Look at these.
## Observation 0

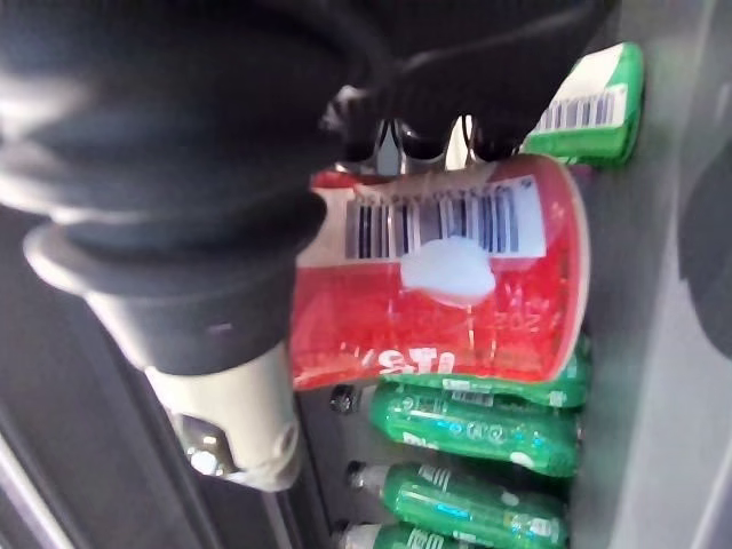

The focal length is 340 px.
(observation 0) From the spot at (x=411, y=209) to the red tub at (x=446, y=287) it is 0.9 inches.
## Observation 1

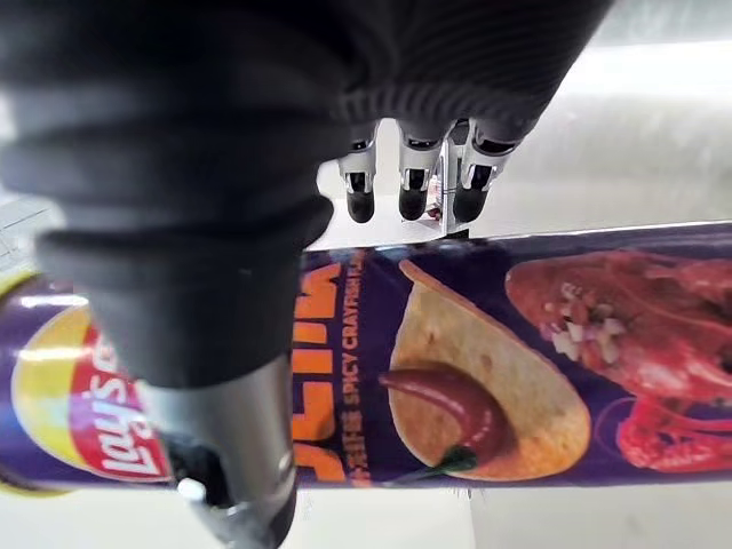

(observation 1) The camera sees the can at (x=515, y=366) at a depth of 3.5 inches.
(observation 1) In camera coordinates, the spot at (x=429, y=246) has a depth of 4.1 inches.
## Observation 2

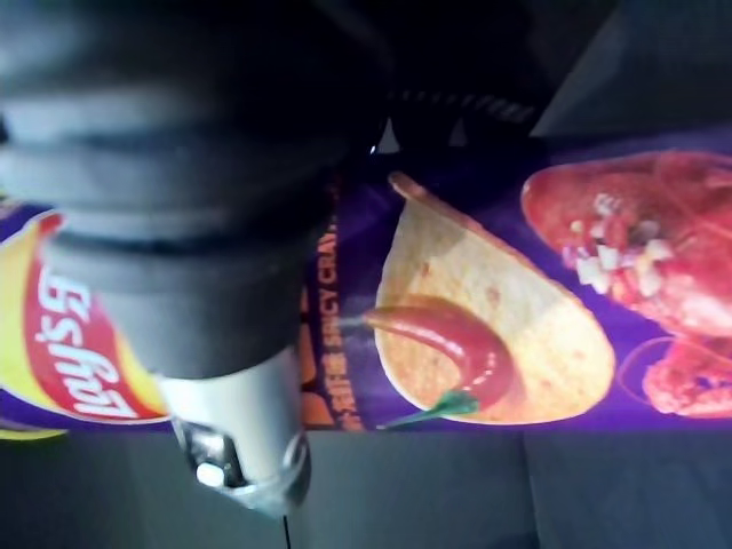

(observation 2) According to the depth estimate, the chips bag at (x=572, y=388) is 2.9 inches from the camera.
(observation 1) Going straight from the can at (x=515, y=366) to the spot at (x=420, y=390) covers 1.0 inches.
